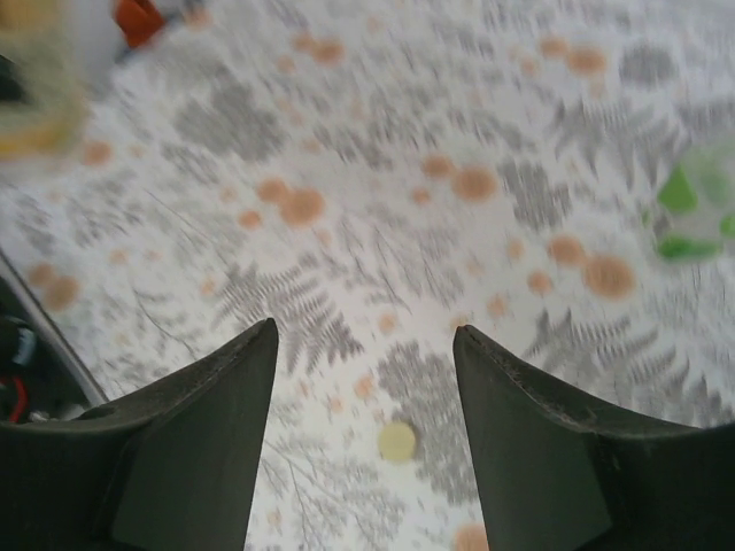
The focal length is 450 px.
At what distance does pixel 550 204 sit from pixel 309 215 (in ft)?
0.759

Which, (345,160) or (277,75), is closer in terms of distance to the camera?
(345,160)

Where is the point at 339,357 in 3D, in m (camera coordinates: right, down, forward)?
(-0.026, 0.072, 0.390)

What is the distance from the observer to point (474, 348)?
12.1 centimetres

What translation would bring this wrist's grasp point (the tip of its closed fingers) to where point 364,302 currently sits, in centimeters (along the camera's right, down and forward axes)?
(-0.3, 0.7, 25.8)

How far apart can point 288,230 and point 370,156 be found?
0.115 meters

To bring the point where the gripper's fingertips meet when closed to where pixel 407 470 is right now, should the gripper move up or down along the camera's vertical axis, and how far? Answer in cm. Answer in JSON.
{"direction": "down", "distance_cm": 13.1}

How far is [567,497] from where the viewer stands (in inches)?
2.53

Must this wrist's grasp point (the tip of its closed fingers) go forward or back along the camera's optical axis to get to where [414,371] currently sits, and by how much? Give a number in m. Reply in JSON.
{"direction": "forward", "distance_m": 0.225}

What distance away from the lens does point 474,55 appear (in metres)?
0.508

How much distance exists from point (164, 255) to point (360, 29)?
0.360 m

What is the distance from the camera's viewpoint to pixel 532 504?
0.078m

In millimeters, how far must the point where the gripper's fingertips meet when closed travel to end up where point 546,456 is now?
84

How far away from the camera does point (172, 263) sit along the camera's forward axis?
1.504 feet

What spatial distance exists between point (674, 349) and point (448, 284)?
0.183 metres

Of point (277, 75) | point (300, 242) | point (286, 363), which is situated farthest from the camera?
point (277, 75)

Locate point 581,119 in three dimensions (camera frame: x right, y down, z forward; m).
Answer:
(0.213, -0.154, 0.450)

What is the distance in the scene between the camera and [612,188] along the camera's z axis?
1.358ft

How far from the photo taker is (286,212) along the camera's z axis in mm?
461

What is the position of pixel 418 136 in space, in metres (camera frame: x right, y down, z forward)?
(0.051, -0.145, 0.474)

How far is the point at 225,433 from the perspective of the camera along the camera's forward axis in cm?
9.6

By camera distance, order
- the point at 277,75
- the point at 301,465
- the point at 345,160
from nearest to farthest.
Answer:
1. the point at 301,465
2. the point at 345,160
3. the point at 277,75

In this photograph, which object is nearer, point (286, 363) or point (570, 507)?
point (570, 507)

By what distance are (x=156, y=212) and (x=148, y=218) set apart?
0.010 m

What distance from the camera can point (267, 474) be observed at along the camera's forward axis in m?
0.360

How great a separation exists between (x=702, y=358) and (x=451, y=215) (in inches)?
9.10
